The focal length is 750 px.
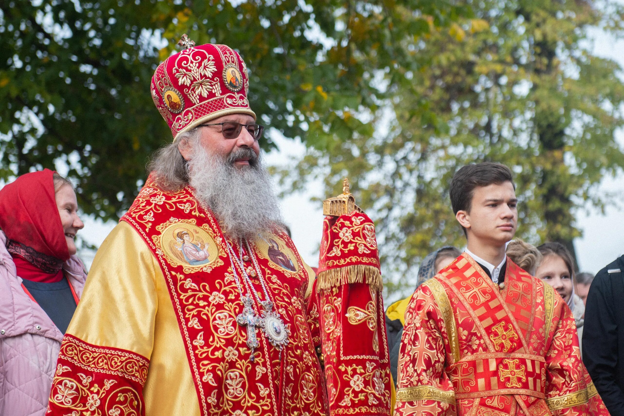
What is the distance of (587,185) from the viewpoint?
14.4 meters

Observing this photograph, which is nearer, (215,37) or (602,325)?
(602,325)

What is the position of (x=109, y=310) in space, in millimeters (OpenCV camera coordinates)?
(-810, 411, 3012)

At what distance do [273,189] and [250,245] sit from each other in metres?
0.37

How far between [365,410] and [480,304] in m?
1.02

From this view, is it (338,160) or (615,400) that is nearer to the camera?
(615,400)

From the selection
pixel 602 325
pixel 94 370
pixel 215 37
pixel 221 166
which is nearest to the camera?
pixel 94 370

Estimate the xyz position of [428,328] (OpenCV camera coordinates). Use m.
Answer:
(0.57, 0.59, 3.67)

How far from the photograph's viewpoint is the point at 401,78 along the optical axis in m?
8.73

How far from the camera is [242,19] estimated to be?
827 cm

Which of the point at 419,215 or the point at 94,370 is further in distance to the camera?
the point at 419,215

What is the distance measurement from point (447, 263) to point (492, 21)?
35.1 feet

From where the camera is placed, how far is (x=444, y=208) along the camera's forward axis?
49.0 ft

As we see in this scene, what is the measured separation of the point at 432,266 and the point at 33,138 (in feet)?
18.8

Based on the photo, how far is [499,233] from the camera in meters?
3.87

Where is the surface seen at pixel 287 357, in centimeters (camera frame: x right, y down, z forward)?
(-10, 63, 320)

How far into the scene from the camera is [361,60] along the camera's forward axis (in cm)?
1055

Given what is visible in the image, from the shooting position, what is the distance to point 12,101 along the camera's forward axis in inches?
333

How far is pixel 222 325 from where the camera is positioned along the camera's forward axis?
311 centimetres

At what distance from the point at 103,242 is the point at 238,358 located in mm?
755

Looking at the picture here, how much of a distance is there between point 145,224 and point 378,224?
40.8ft

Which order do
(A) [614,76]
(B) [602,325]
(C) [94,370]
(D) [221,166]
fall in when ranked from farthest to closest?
(A) [614,76] > (B) [602,325] > (D) [221,166] > (C) [94,370]

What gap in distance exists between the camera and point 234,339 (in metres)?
3.10
